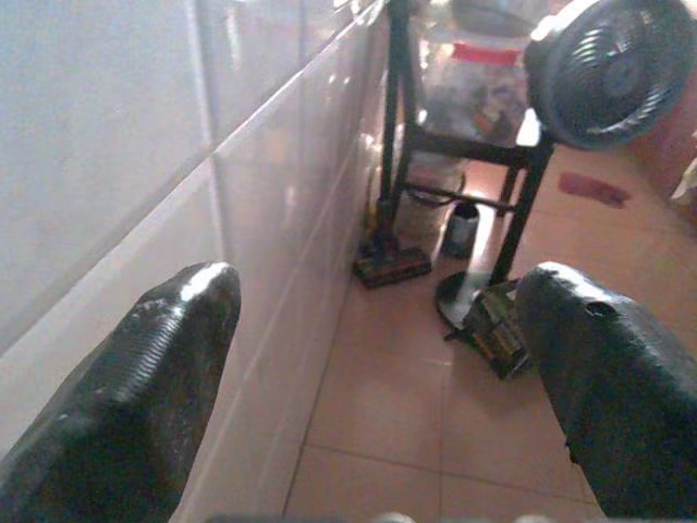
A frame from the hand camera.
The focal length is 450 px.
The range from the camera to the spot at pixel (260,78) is thirty-one centimetres.
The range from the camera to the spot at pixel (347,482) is eighty-one centimetres.
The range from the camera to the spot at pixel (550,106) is seventy centimetres.
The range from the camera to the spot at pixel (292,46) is thirty-seven centimetres.
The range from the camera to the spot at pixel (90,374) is six centimetres.
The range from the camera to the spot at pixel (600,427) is seven centimetres.
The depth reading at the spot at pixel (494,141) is one hundred three centimetres.
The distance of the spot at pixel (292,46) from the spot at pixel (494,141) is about seventy-seven centimetres.
